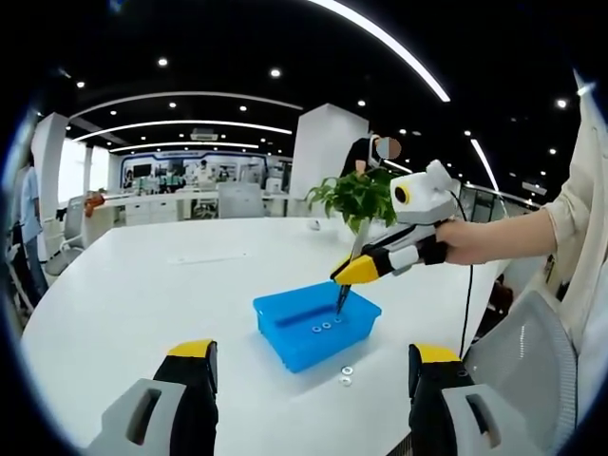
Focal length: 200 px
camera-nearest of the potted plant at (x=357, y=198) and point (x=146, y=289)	point (x=146, y=289)
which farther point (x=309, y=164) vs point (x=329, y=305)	point (x=309, y=164)
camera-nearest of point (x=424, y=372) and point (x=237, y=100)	point (x=424, y=372)
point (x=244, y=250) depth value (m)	0.623
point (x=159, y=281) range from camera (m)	0.353
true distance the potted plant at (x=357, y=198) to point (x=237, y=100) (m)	4.000
